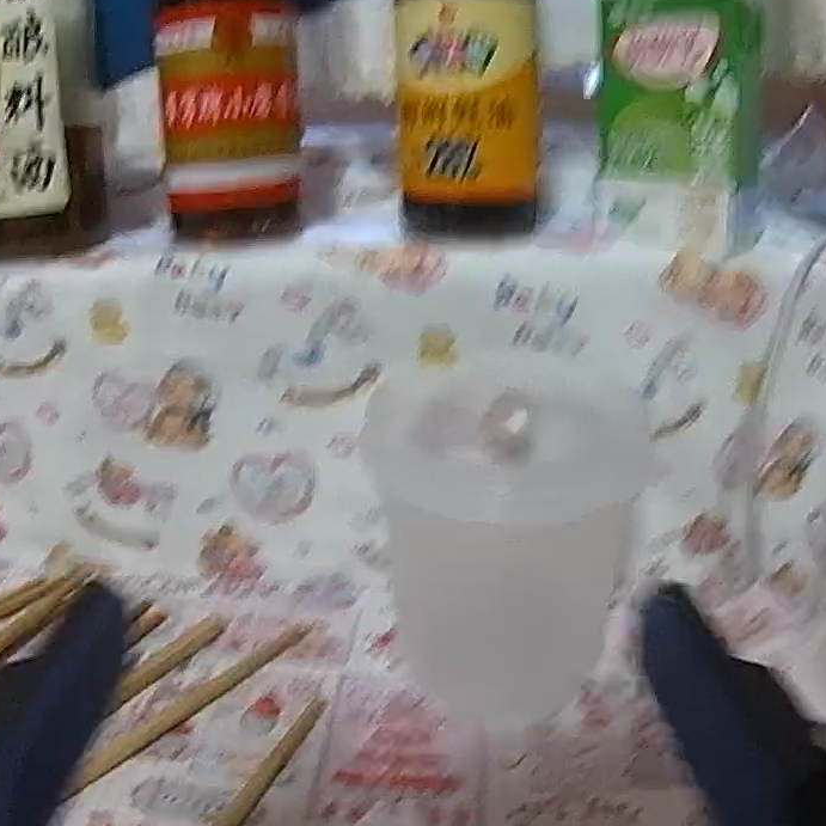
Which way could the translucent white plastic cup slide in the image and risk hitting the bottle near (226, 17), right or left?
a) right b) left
b)
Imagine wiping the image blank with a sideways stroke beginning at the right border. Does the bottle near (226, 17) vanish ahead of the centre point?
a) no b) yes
a)
